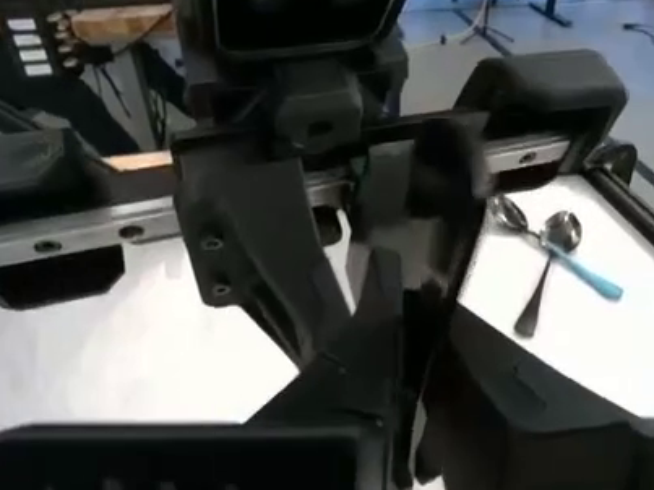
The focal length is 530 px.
A string stretched from point [307, 68] to point [197, 192] would measure 5 centimeters.
In this image, the depth of point [370, 385] is roughly 7 centimeters.
The camera depth at point [77, 41] is 156 centimeters.
Taking depth into account, point [370, 385] and point [77, 41] are 177 centimeters apart.
